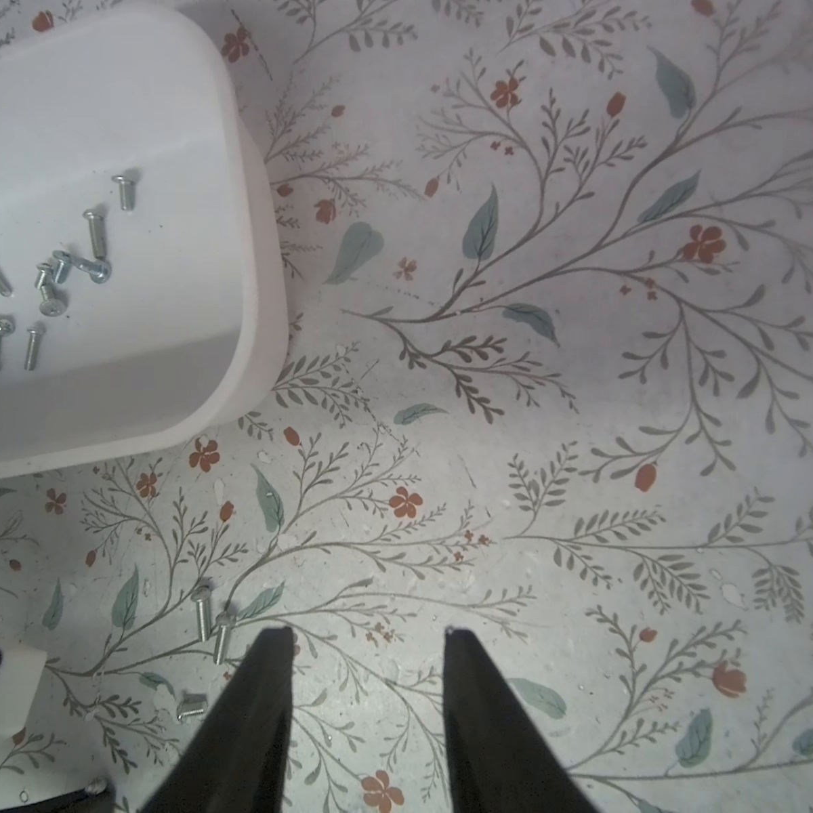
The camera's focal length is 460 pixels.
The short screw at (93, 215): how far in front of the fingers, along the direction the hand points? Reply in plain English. The forward distance from the fingertips along the tool axis to the short screw at (93, 215) is 19.4 cm.
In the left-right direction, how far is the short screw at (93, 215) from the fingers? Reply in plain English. The left-right offset of the short screw at (93, 215) with respect to the end effector is 14.7 cm to the left.
